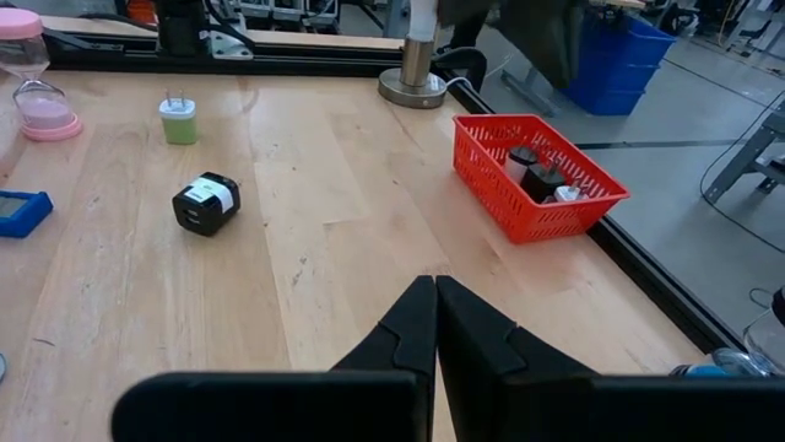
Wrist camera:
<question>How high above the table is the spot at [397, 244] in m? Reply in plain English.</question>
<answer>It's 0.000 meters up.</answer>
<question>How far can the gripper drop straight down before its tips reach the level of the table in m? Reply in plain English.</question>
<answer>The tips are 0.149 meters up.</answer>
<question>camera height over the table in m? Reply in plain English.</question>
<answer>It's 0.232 meters up.</answer>
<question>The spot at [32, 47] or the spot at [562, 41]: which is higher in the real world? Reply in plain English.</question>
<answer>It's the spot at [562, 41].</answer>
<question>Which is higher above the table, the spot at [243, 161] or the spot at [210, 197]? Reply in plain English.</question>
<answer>It's the spot at [210, 197].</answer>
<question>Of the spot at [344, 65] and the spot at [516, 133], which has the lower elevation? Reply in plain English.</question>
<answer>The spot at [344, 65] is lower.</answer>
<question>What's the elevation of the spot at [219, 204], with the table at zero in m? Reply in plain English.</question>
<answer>It's 0.026 meters up.</answer>
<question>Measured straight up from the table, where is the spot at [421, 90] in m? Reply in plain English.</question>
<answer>Its height is 0.019 meters.</answer>
